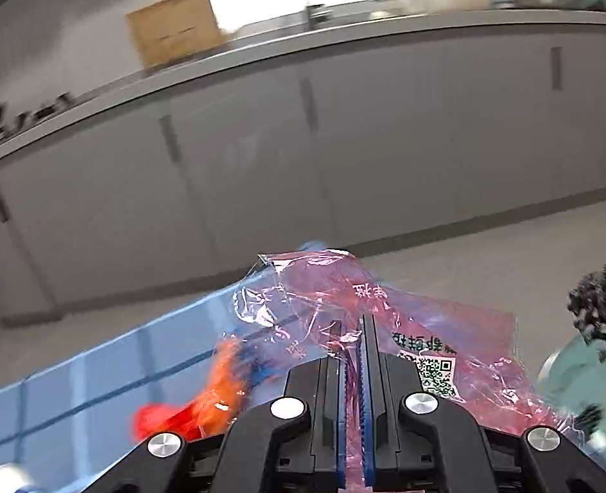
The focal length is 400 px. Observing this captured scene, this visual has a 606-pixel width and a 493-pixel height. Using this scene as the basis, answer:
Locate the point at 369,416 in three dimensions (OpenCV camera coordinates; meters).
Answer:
(0.014, 0.038, 0.082)

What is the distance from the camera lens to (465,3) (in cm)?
95.2

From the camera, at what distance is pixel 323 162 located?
1.194 meters

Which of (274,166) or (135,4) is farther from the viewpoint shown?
(135,4)

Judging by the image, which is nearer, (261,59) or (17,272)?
(261,59)

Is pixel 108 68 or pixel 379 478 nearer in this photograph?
pixel 379 478

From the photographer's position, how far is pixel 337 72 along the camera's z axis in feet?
3.454

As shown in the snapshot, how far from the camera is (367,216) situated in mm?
1291

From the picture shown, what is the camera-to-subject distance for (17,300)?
144.8 cm

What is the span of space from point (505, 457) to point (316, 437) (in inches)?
1.61

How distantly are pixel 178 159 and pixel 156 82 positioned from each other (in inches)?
9.89

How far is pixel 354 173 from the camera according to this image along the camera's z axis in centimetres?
121.3

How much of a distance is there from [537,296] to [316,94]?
2.889ft

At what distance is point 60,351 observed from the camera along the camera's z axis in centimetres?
131.7

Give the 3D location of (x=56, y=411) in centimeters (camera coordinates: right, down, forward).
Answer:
(-30.4, 19.9, 38.4)

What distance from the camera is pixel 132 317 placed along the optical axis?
4.624 ft

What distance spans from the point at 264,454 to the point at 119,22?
1.875 metres

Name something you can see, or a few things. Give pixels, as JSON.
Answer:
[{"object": "thin pink plastic bag", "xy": [382, 317]}]
